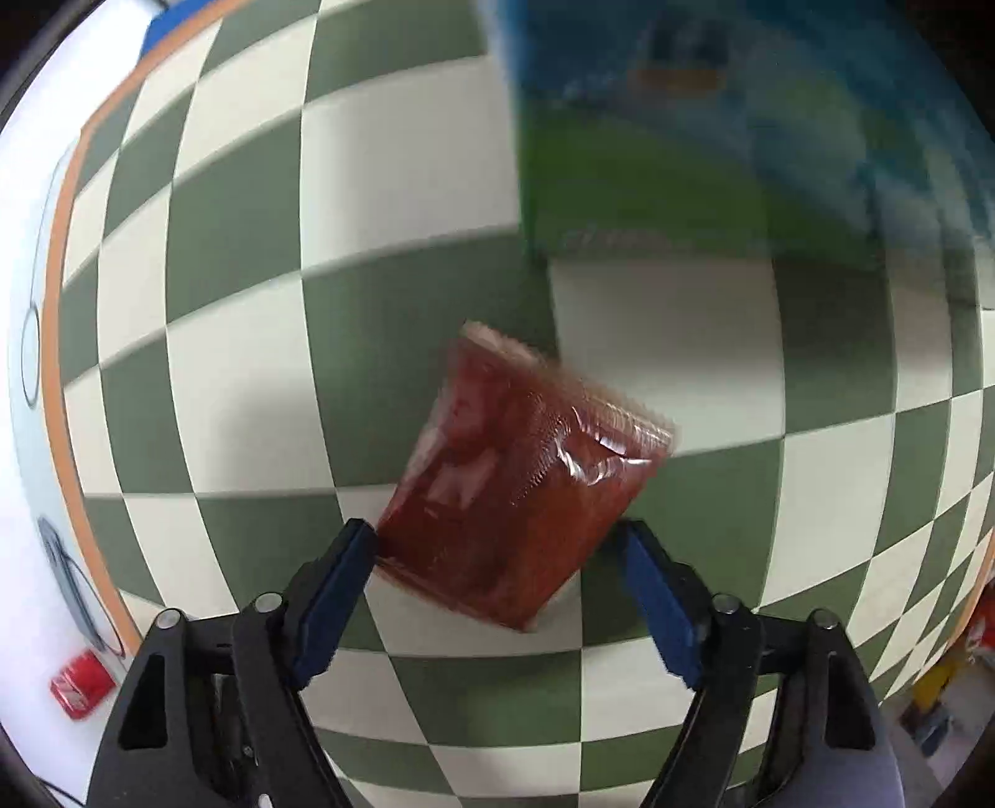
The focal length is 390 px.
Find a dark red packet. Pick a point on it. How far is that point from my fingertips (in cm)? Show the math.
Where the fingertips would meet: pixel (496, 527), depth ≈ 12.9 cm
Dark red packet: pixel (527, 461), depth ≈ 9.6 cm
Ahead = object depth - fingertip depth = 9.6 - 12.9 = -3.3 cm
Right of the fingertips ≈ 0.7 cm
Down from the fingertips ≈ -2.7 cm
Distance = √(ahead² + right² + down²) = √((-3.3)² + 0.7² + (-2.7)²) = 4.3 cm
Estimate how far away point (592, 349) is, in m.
0.106
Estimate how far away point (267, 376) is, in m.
0.111
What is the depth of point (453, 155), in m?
0.096
